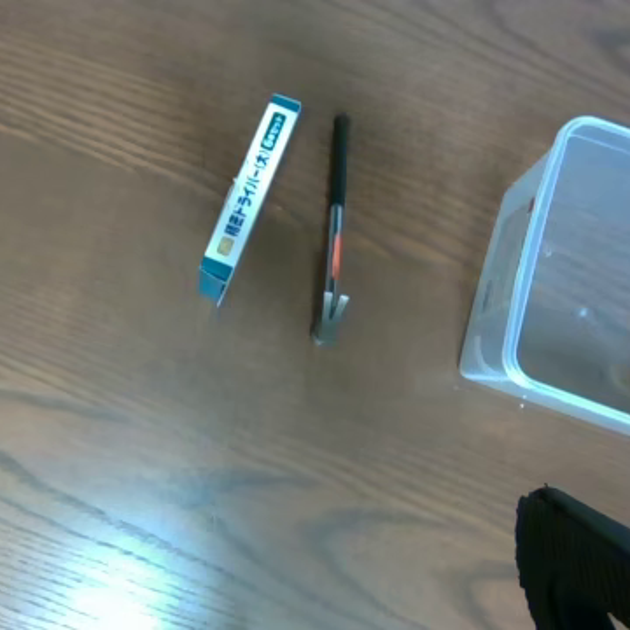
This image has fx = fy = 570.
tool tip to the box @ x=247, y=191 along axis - 30 centimetres
